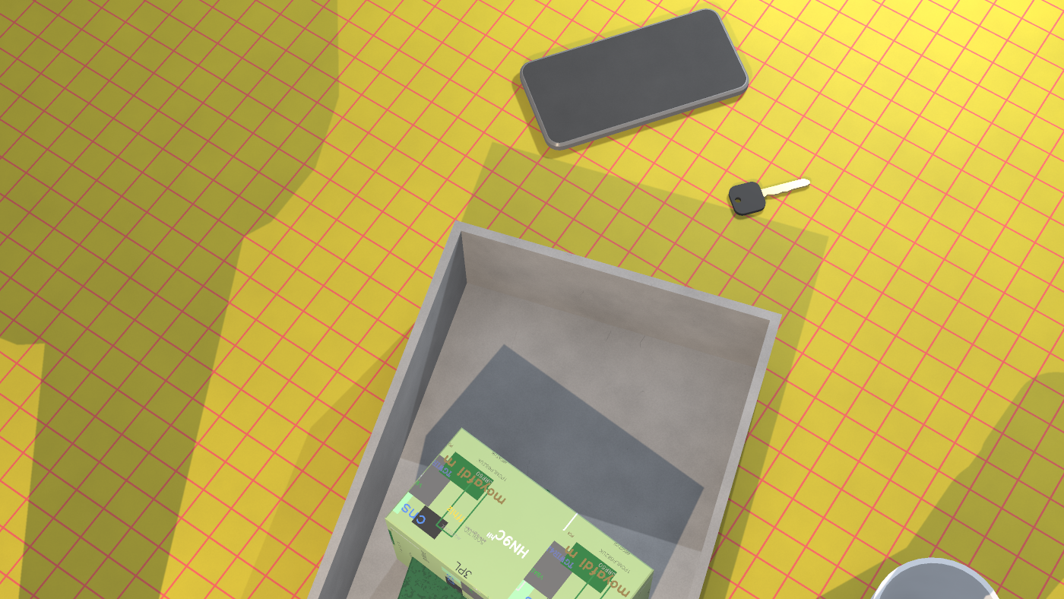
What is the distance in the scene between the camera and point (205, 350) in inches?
41.13

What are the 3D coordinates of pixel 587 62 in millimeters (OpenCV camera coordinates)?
(37, -158, 1120)

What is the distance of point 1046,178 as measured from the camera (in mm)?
1088

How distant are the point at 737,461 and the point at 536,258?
17.2cm

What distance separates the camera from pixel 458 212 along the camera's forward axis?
1083 millimetres

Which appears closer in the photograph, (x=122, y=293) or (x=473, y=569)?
(x=473, y=569)

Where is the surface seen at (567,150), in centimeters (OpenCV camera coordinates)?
(2.3, -9.8, 110.2)

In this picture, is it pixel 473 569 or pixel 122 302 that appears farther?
pixel 122 302

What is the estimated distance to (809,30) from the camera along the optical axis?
1.138 m

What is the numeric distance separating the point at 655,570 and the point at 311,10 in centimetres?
45.4

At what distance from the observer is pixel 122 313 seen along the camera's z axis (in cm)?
105.6

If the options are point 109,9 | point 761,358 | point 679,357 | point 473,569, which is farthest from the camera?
point 109,9

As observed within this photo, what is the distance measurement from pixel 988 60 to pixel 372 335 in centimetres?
45.2

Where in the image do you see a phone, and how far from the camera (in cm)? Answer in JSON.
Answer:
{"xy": [633, 79], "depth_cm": 111.4}

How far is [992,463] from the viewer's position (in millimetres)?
1008

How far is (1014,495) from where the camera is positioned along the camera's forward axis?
99.9 cm

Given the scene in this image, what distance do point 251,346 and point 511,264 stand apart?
17.3 cm

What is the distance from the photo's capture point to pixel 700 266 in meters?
1.065
